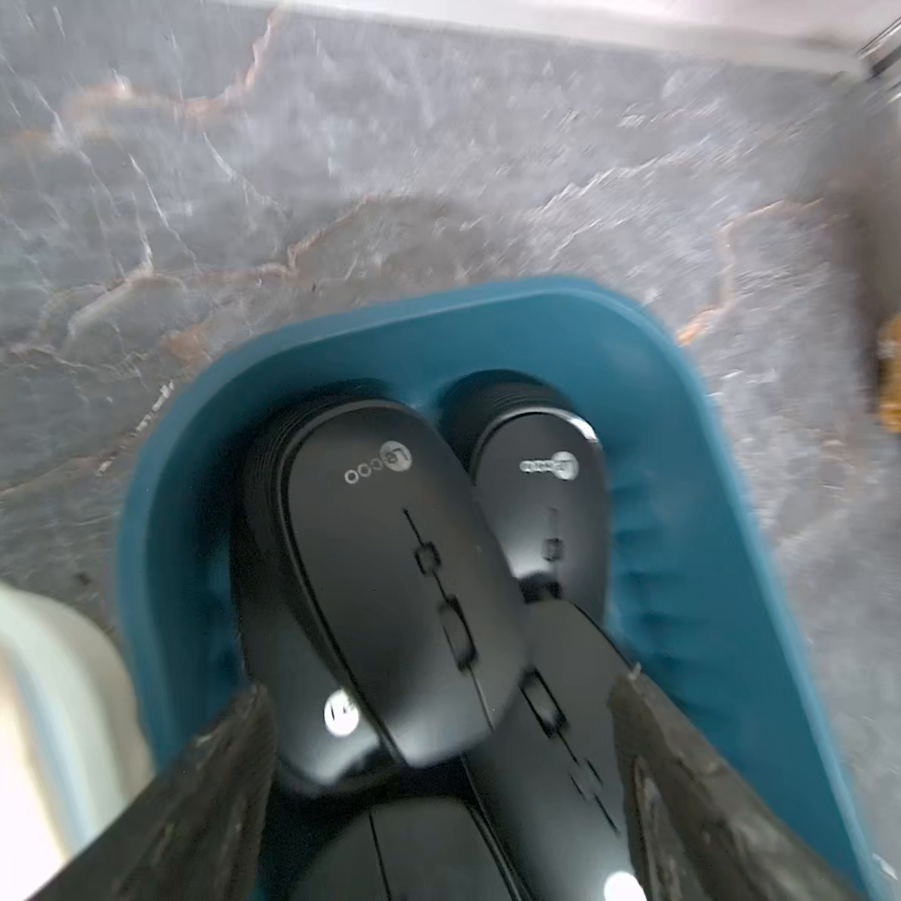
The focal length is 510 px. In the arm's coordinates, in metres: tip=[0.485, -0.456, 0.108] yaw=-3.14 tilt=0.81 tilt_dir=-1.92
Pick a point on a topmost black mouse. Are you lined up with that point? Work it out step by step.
Topmost black mouse: at (388, 561)
Going straight down, the gripper lands at: (406, 688)
Gap right in the picture ≈ -0.005 m
Gap up in the picture ≈ 0.028 m
Picture right, in the arm's axes = (cos(yaw), sin(yaw)) = (cos(-3.14), sin(-3.14)) = (-1.000, -0.002)
Picture up, in the arm's axes = (-sin(yaw), cos(yaw)) = (0.002, -1.000)
Move = gap right × picture right + gap up × picture up = -0.005 × (-1.000, -0.002) + 0.028 × (0.002, -1.000) = (0.005, -0.028) m
Goal = tip + move = (0.485, -0.456) + (0.005, -0.028) = (0.490, -0.484) m
Length of the move = √(0.005² + (-0.028)²) = 0.028 m
Lined up (within 0.02 m)? 0.028 ≥ 0.02, so no
